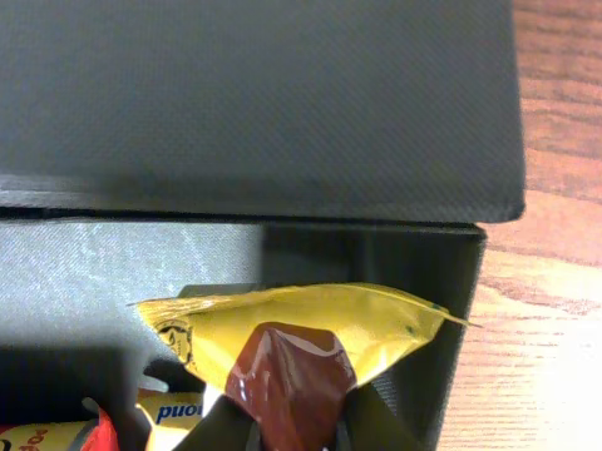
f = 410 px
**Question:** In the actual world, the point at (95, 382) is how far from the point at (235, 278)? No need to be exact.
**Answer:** Roughly 71 millimetres.

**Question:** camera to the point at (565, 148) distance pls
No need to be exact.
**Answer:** Roughly 146 millimetres.

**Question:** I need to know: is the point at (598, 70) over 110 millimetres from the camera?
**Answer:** Yes.

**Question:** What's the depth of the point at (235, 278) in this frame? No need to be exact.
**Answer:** Roughly 150 millimetres.

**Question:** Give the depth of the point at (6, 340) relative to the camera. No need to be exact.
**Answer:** Roughly 150 millimetres.

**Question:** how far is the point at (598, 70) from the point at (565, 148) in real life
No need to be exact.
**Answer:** Roughly 27 millimetres.

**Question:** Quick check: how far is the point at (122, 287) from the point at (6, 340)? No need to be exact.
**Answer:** Roughly 50 millimetres.

